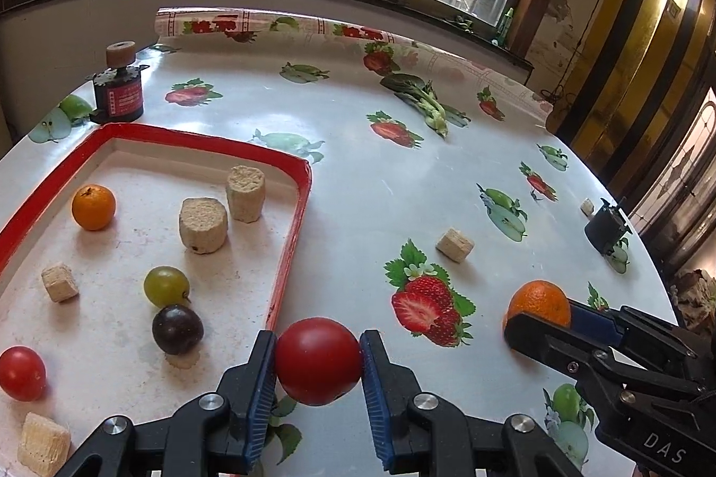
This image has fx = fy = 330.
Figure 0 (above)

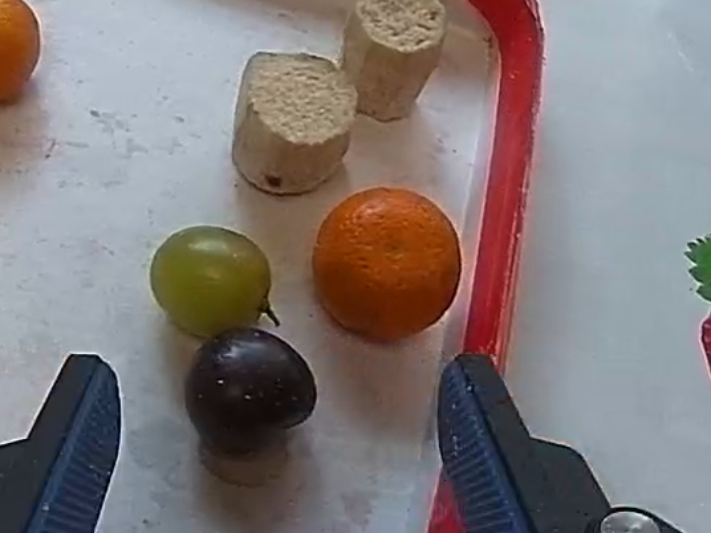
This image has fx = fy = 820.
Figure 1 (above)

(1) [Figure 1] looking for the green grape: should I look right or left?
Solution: left
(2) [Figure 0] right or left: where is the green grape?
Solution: left
